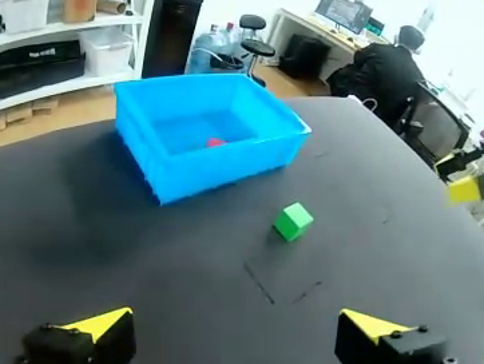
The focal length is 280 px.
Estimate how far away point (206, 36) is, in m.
1.892
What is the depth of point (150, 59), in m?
1.737
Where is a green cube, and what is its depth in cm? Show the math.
Location: (294, 218)
Edges: (280, 234), (305, 209)
Size in pixels = sqrt((305 - 280)^2 + (234 - 209)^2) = 35 px
Real size: about 4.1 cm
Depth = focal length * real size / size in pixels = 280 * 4.1 / 35 = 32.8 cm
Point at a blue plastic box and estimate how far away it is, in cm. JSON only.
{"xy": [199, 131], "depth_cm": 41.0}
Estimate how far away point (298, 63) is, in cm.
260.1
